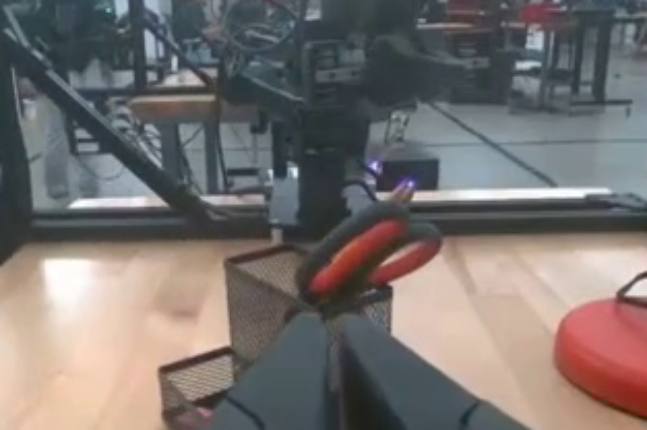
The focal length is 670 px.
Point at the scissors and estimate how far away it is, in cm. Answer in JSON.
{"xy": [381, 244], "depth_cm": 33.5}
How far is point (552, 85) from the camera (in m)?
4.687
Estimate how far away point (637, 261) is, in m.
0.667
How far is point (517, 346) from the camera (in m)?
0.510
